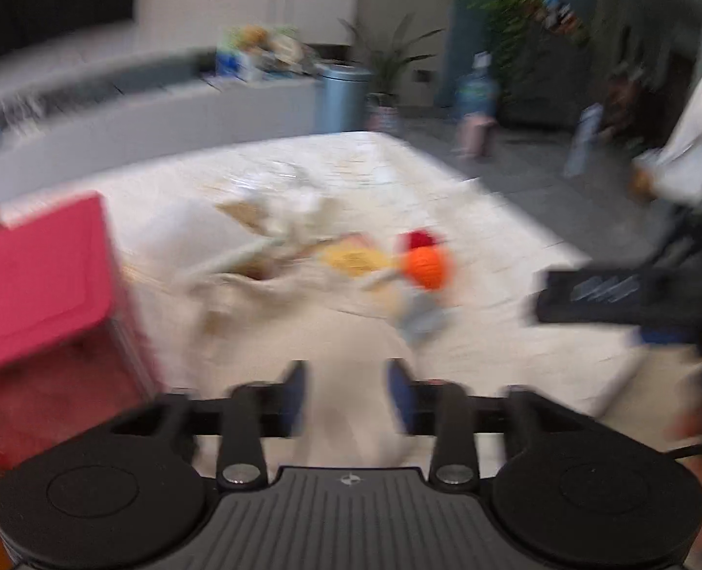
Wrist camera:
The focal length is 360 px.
depth to the surface at 558,79 (feet)	7.6
depth to the surface at 342,292 (feet)	0.9
estimated 3D distance, the surface at 552,224 to the surface at 558,79 (feet)	6.3
proximity winner the surface at 629,238 vs the surface at 600,73	surface at 629,238
measured depth of the surface at 474,111 (feet)	7.4
viewer distance to the surface at 552,224 (feet)	4.5
